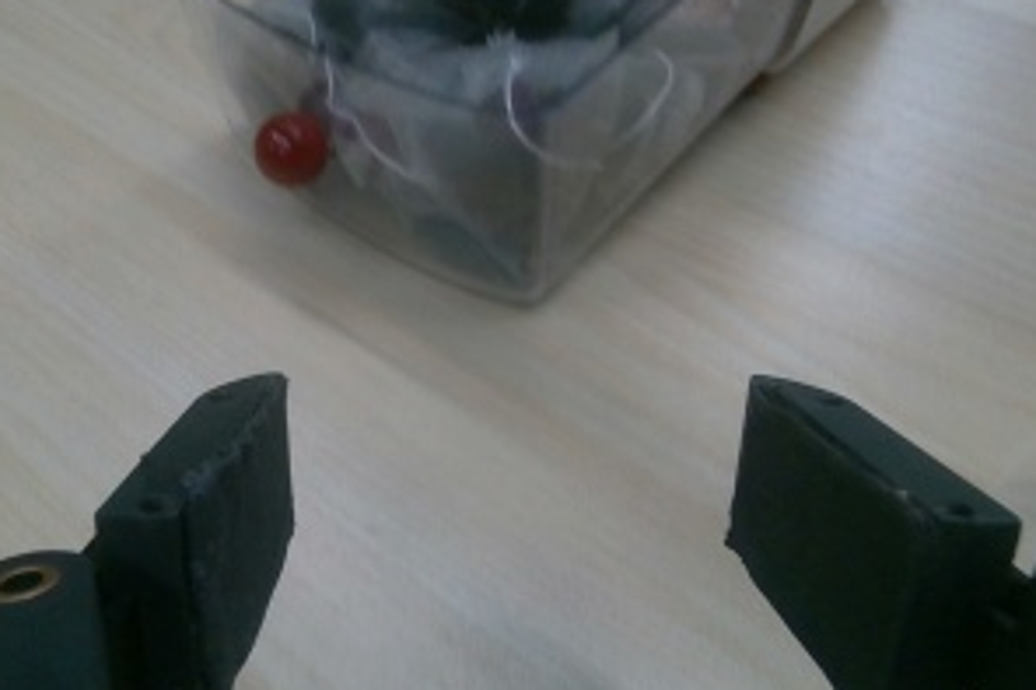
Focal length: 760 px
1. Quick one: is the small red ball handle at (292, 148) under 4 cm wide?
Yes.
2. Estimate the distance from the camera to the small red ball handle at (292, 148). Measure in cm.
17 cm.
